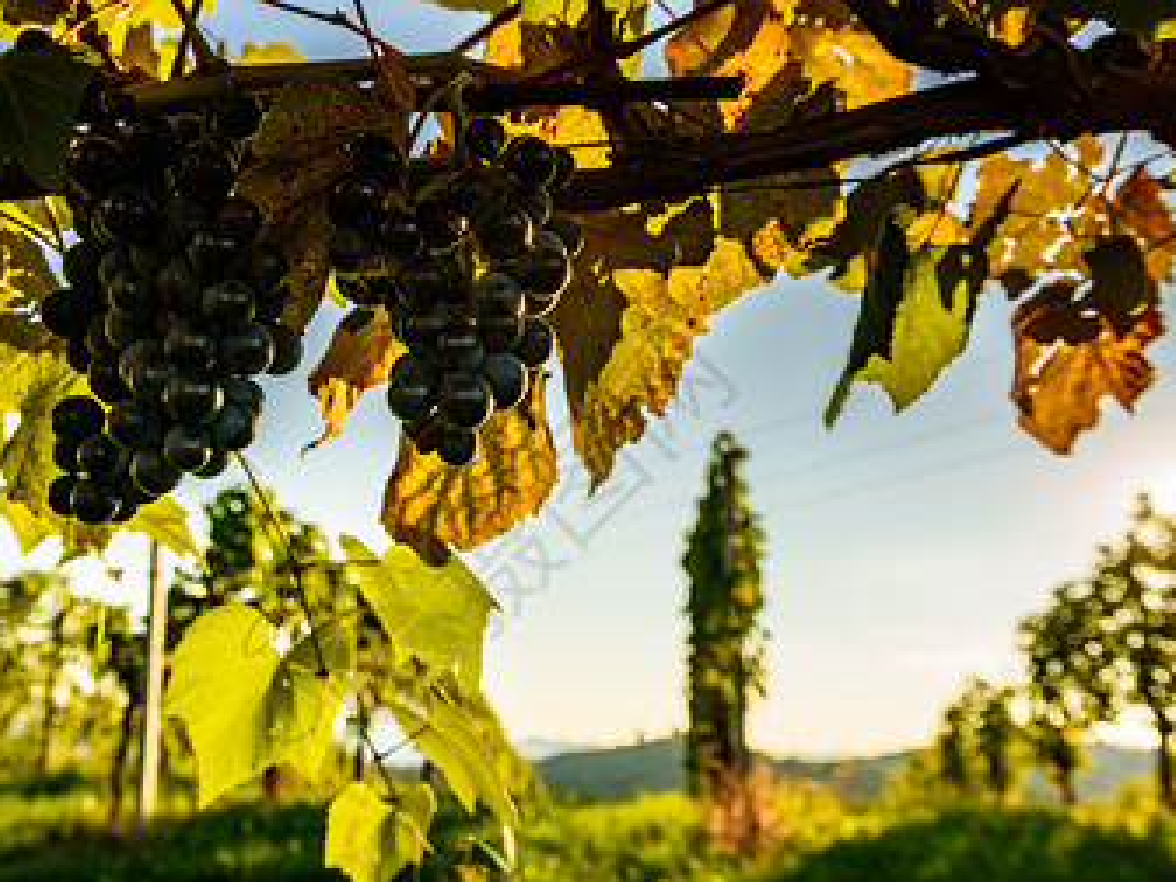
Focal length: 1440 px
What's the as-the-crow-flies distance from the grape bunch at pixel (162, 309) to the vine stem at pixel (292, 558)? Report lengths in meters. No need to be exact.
approximately 0.17 meters

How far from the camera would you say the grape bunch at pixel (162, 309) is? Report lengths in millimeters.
approximately 669 millimeters

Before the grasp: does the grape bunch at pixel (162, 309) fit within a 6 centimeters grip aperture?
no

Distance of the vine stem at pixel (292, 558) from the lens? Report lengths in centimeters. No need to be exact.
approximately 78 centimeters

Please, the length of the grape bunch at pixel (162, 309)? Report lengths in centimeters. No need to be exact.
approximately 19 centimeters

